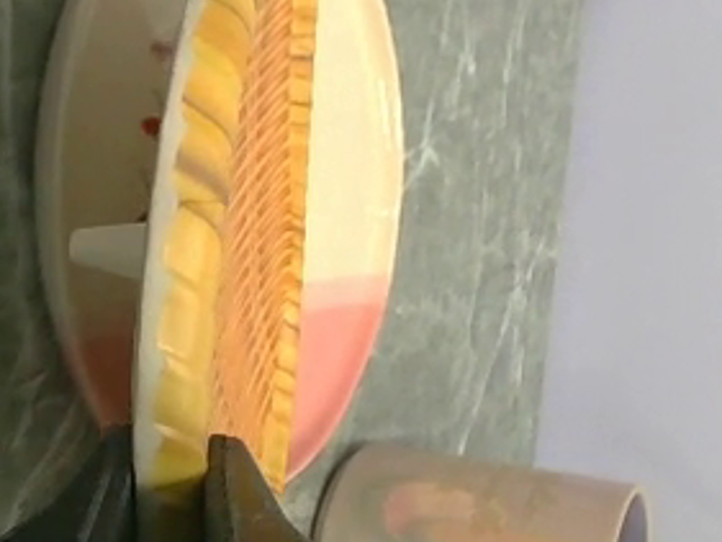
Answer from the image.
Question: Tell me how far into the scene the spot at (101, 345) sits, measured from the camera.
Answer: Looks like 0.264 m.

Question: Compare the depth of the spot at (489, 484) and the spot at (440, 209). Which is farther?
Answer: It would be the spot at (440, 209).

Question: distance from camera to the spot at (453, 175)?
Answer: Close to 0.523 m.

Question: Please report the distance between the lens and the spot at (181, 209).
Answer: Maybe 0.120 m.

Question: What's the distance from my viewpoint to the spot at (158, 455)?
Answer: Maybe 0.121 m.

